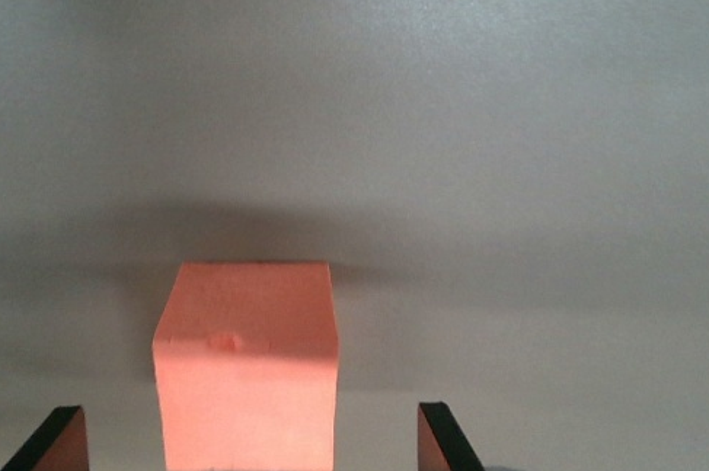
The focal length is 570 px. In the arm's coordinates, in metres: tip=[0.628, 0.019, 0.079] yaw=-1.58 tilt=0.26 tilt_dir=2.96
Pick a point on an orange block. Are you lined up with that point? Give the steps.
Orange block: pixel (246, 337)
Going straight down, the gripper lands at: (261, 356)
Offset right in the image ~ -0.006 m
Offset up in the image ~ 0.002 m
Image right, in the arm's axes = (cos(yaw), sin(yaw)) = (cos(-1.58), sin(-1.58)) = (-0.009, -1.000)
Image up, in the arm's axes = (-sin(yaw), cos(yaw)) = (1.000, -0.009)
Move = offset right * image right + offset up * image up = -0.006 * (-0.009, -1.000) + 0.002 * (1.000, -0.009) = (0.002, 0.006) m
Goal = tip + move = (0.628, 0.019) + (0.002, 0.006) = (0.630, 0.025) m
Length of the move = sqrt(0.002**2 + 0.006**2) = 0.006 m
Lined up (within 0.02 m)? 0.006 < 0.02, so yes
